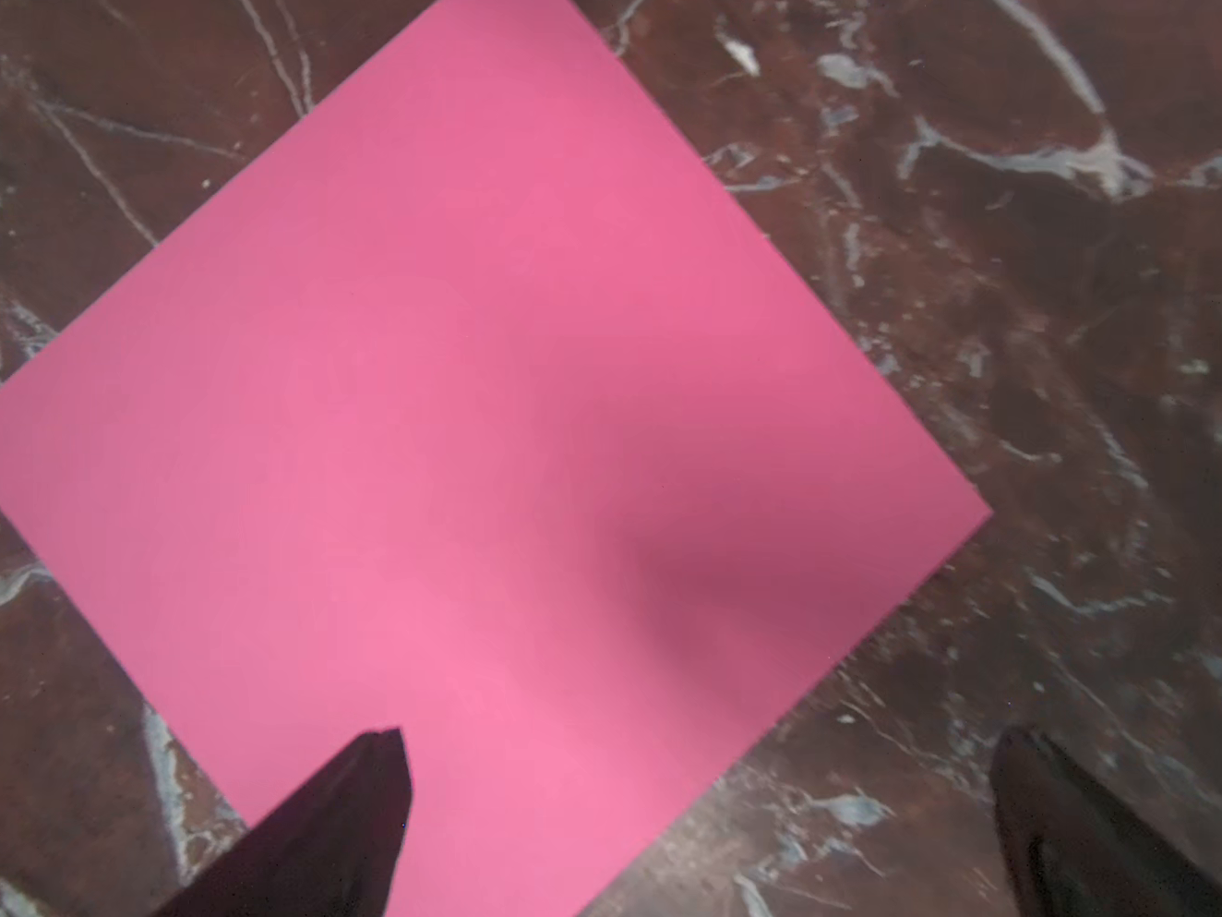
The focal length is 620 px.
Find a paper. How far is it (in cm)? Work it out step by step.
Position in the image: (462, 456)
Opposite edges: (183, 741), (761, 235)
Span in pixels = √((761 − 183)² + (741 − 235)²) = 768 px
Actual span ≈ 19.0 cm
Depth = focal length × actual span / span in pixels = 620 × 19.0 / 768 = 15.3 cm
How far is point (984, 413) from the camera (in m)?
0.163
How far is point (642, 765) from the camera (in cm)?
15.8
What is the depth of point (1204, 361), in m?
0.164
